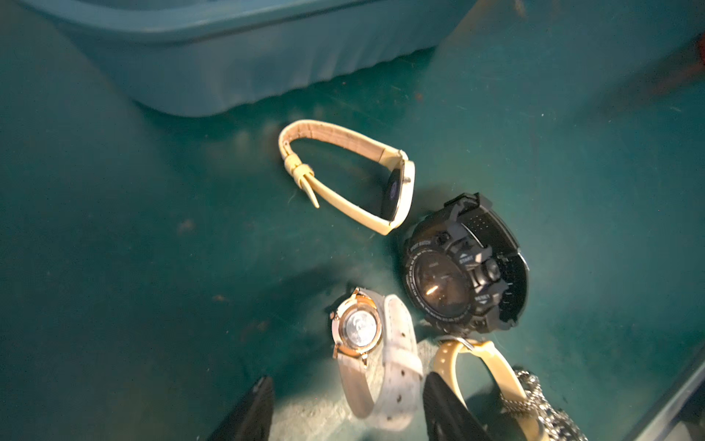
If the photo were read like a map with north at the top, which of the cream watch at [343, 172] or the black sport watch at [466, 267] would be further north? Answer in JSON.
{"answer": "the cream watch"}
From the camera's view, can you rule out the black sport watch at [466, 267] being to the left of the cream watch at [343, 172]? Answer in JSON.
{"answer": "yes"}
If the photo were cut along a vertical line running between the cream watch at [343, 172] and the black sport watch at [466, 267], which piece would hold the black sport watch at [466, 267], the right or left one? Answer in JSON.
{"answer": "right"}
